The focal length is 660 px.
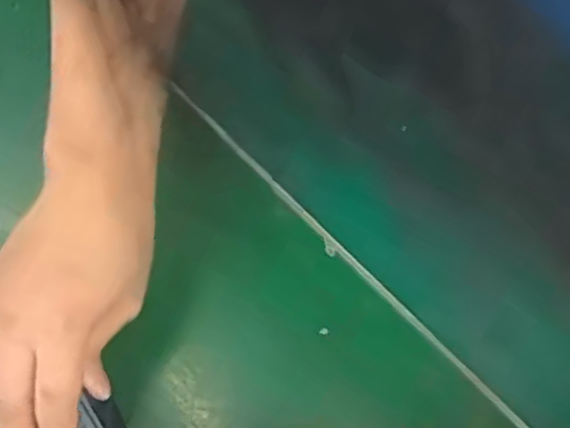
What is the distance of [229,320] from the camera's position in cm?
36.7

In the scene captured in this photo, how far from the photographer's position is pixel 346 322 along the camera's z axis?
14.30 inches

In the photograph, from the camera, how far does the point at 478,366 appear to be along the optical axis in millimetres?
341

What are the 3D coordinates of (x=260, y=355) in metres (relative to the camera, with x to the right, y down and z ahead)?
(-0.014, 0.078, 0.358)

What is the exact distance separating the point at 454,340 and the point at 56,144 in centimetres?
22.2

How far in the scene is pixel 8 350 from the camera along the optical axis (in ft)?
0.890

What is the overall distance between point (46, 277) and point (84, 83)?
9.1cm

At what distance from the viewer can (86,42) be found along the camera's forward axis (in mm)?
300

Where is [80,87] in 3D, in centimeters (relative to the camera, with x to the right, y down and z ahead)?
(-9.4, -5.7, 30.0)

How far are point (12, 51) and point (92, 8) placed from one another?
16.0cm

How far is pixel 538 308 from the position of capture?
34.9cm

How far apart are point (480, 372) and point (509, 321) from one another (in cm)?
3.2

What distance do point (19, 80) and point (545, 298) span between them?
13.66 inches

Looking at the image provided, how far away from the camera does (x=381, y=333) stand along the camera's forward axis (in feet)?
1.179

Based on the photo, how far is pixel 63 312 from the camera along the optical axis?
0.874 feet

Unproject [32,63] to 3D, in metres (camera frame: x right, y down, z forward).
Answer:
(-0.168, -0.099, 0.435)

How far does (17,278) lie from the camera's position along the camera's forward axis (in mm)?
277
